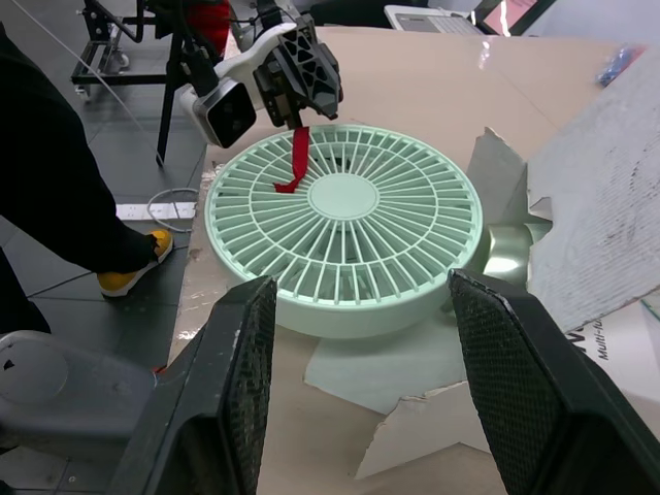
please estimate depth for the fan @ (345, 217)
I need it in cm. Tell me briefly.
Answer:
The fan @ (345, 217) appears at a camera distance of 20.7 cm.
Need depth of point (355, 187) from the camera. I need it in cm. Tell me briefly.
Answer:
The depth of point (355, 187) is 22.7 cm.
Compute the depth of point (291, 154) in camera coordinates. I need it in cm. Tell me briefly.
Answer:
The estimated depth of point (291, 154) from the camera is 24.2 cm.
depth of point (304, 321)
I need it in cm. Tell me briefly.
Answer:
Along the camera's viewing axis, point (304, 321) is 18.0 cm out.
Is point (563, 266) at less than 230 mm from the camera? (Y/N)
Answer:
Y
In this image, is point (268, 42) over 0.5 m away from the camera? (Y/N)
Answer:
N
